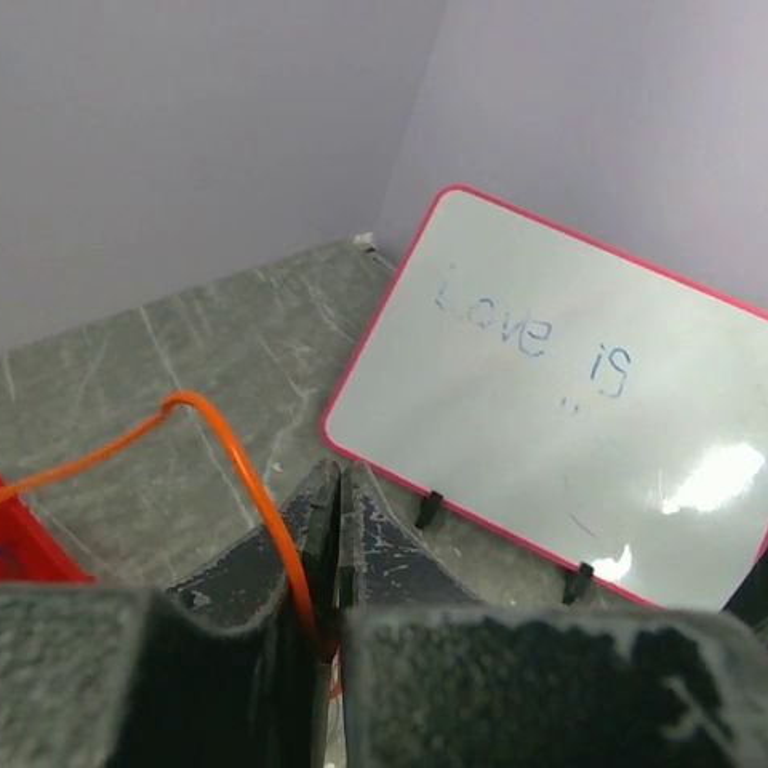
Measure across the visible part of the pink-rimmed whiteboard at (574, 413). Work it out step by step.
Real span ≈ 29.3 cm
Edge pixels: (519, 541), (641, 263)
Apparent span = sqrt((641 - 519)^2 + (541 - 263)^2) = 304 px
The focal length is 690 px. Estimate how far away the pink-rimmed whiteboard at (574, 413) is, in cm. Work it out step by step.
Depth = focal length * real span / apparent span = 690 * 29.3 / 304 = 66.5 cm
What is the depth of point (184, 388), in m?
0.697
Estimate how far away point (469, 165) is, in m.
0.857
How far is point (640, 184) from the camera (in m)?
0.726
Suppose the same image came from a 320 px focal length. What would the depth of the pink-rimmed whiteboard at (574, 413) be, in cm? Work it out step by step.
Depth = focal length * real span / apparent span = 320 * 29.3 / 304 = 30.8 cm
